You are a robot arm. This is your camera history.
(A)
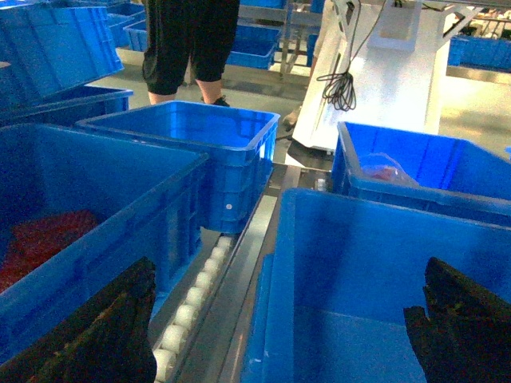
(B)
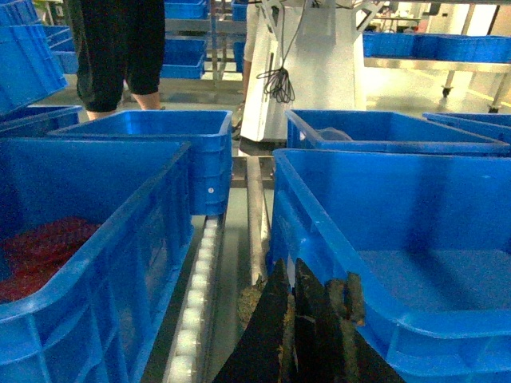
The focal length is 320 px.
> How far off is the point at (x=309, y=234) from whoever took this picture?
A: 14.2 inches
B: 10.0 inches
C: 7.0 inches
B
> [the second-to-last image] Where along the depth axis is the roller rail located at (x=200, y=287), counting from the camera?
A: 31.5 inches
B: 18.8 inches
B
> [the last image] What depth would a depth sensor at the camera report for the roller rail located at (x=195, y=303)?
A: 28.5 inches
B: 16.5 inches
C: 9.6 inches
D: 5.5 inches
B
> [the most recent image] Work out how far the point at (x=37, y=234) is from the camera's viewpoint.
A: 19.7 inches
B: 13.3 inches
A
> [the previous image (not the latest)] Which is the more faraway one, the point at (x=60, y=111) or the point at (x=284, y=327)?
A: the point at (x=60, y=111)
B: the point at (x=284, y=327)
A
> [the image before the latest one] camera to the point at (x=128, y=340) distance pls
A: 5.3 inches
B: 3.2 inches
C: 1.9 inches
B
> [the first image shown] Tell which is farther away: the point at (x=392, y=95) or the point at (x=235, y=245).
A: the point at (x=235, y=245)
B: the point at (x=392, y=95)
B
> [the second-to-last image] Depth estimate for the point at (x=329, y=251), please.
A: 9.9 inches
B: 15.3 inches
B
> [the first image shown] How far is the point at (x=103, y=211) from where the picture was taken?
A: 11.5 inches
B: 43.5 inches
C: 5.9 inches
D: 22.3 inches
D
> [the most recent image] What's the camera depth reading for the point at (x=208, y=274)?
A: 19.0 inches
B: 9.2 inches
A
